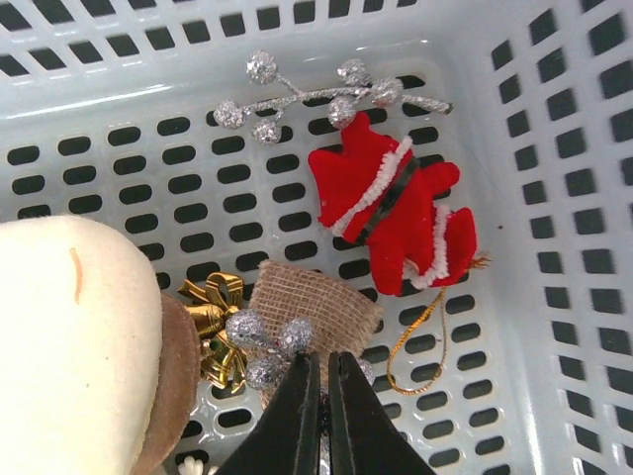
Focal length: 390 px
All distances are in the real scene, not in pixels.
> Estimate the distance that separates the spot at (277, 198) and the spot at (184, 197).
0.029 metres
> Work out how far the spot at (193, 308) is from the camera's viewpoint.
0.118 metres
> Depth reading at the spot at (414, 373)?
0.125 metres
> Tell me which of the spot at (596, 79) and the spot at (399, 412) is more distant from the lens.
The spot at (399, 412)
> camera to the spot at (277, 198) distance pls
0.124 metres
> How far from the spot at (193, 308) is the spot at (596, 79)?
0.123 metres
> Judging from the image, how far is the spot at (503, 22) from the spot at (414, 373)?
0.108 metres
